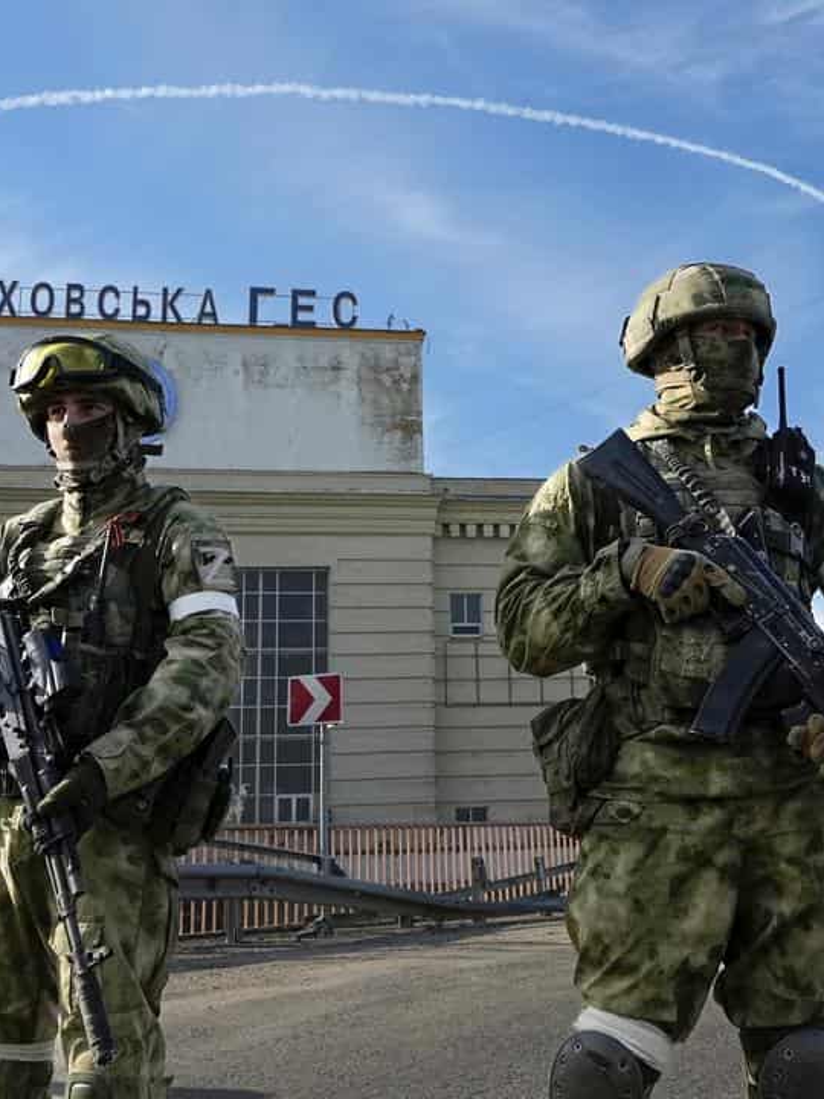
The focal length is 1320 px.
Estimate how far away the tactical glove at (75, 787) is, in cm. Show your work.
Opposite edges: (93, 757), (37, 822)
True size ≈ 18.2 cm
Size in pixels = √((93 − 37)² + (822 − 757)²) = 86 px
Distance = focal length × true size / size in pixels = 1320 × 18.2 / 86 = 279.3 cm
